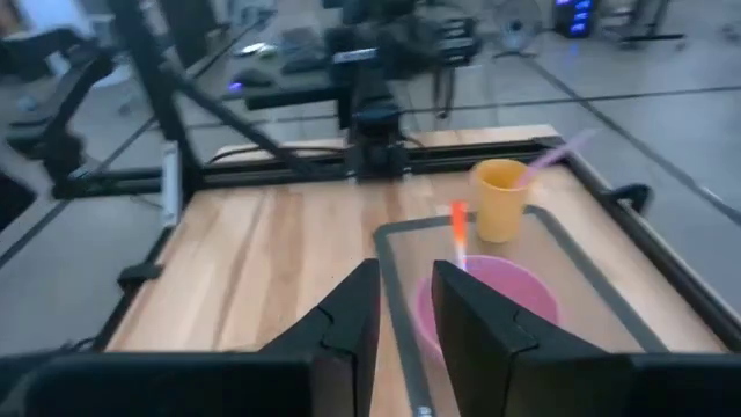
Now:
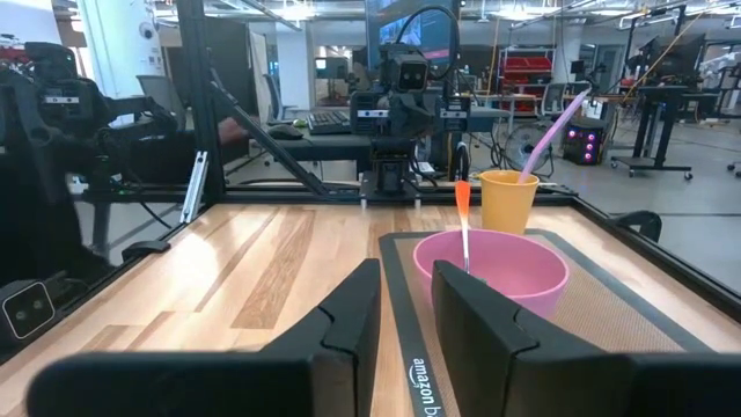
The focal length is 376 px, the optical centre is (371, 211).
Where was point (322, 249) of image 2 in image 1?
[318, 256]
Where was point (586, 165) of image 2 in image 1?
[577, 38]
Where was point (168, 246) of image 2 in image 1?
[160, 268]
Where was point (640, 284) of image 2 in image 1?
[625, 282]
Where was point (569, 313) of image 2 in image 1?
hidden
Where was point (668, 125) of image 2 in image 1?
out of view
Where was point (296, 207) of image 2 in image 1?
[282, 190]
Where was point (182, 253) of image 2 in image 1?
[178, 273]
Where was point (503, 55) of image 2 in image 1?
out of view
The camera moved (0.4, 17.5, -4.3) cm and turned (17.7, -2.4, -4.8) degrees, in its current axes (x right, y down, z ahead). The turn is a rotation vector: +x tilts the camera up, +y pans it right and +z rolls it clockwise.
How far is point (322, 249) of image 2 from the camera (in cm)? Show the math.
Match in image 1: (318, 256)
Lens distortion: small
Corrected for the turn = (318, 256) rotated by (-17.7, 2.4, 4.8) degrees = (321, 377)
Shift in y = 377 - 249 = 128 px
Pixels from centre = 377 - 211 = 166 px
Depth = (focal length * move down - pixels from centre * move ahead) / shift = (376 * 17.5 - 166 * (-4.3)) / 128 = (6580 - (-713.8)) / 128 = 7293.8 / 128 = 57.0 cm
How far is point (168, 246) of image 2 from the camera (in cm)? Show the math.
Match in image 1: (160, 268)
Lens distortion: small
Corrected for the turn = (160, 268) rotated by (-17.7, 2.4, 4.8) degrees = (153, 374)
Shift in y = 374 - 246 = 128 px
Pixels from centre = 374 - 211 = 163 px
Depth = (focal length * move down - pixels from centre * move ahead) / shift = (376 * 17.5 - 163 * (-4.3)) / 128 = (6580 - (-700.9)) / 128 = 7280.9 / 128 = 56.9 cm
